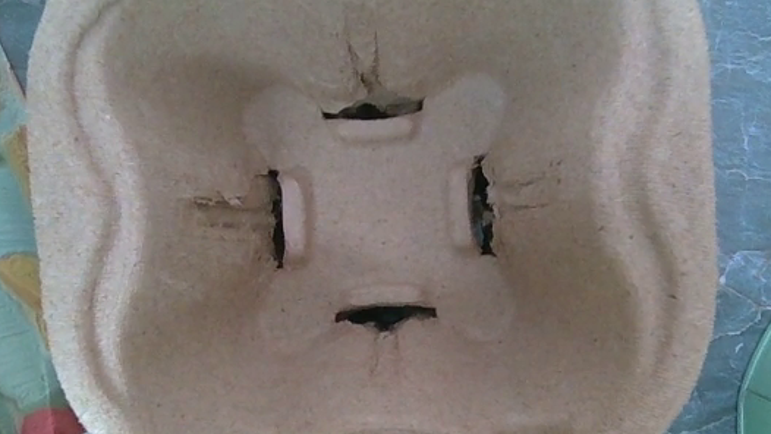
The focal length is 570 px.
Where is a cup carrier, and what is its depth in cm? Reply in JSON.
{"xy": [371, 220], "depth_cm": 12.6}
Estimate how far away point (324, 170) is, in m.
0.12
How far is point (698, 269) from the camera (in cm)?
8.4
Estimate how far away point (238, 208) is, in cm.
11.4
